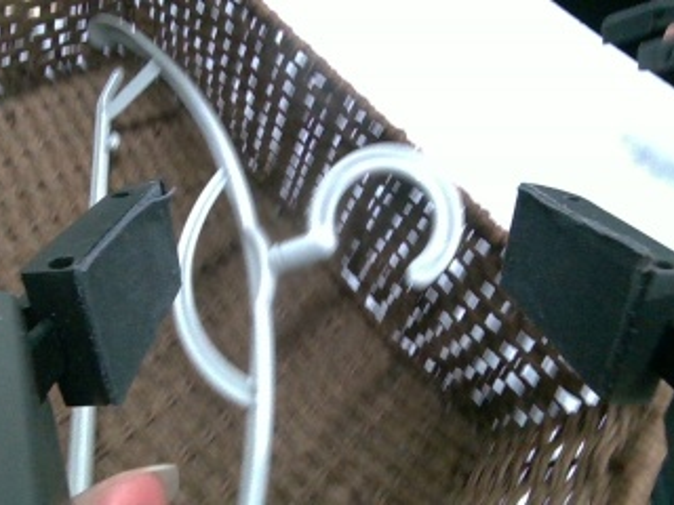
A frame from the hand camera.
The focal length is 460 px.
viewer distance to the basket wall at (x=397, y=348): 0.28 metres
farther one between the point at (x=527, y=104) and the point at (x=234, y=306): The point at (x=527, y=104)
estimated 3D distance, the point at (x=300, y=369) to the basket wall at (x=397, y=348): 0.06 metres
